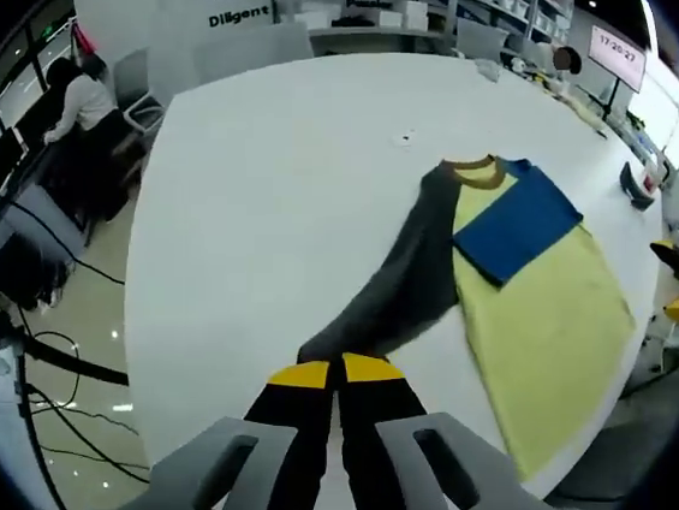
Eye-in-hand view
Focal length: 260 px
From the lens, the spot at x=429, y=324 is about 239 mm away.
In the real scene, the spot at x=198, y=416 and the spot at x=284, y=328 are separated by 132 mm, point to point.
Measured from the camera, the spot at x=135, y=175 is 1321 mm away.
